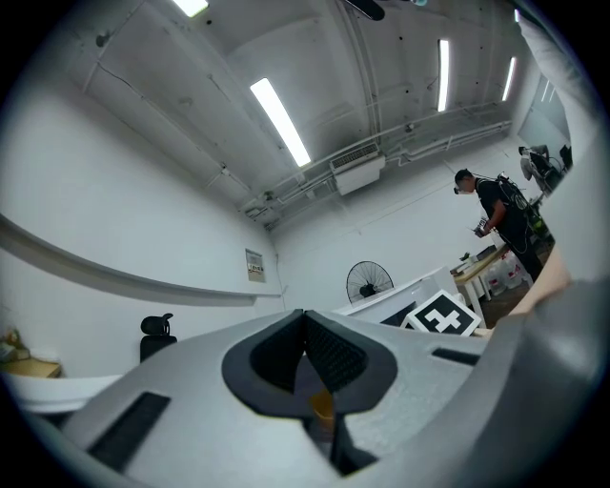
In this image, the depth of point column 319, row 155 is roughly 250 cm.
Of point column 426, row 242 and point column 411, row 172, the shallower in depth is point column 426, row 242.
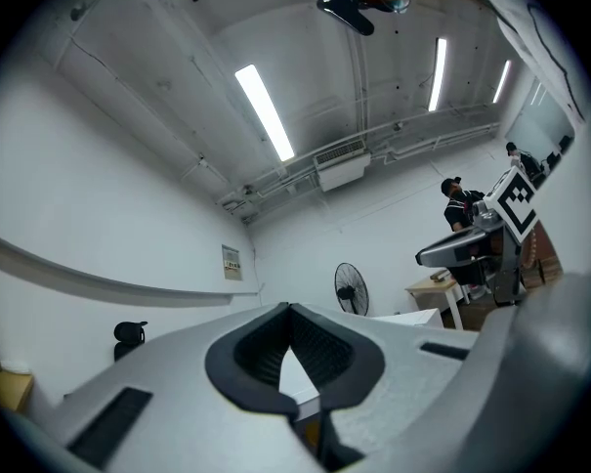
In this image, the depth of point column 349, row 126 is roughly 221 cm.
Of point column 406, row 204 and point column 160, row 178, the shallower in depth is point column 160, row 178.
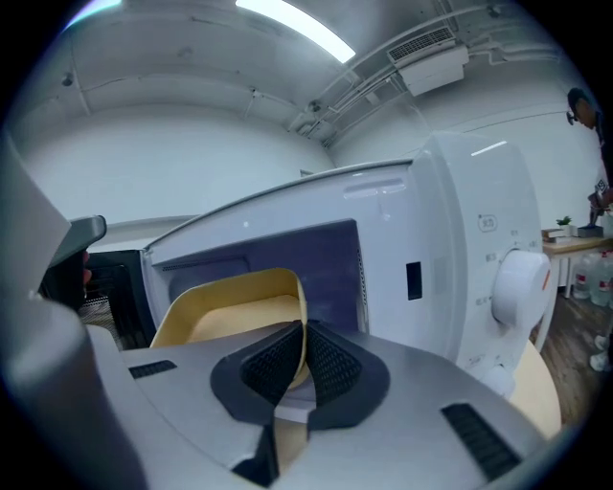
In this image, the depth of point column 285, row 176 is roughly 202 cm.
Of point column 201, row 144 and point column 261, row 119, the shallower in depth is point column 201, row 144.
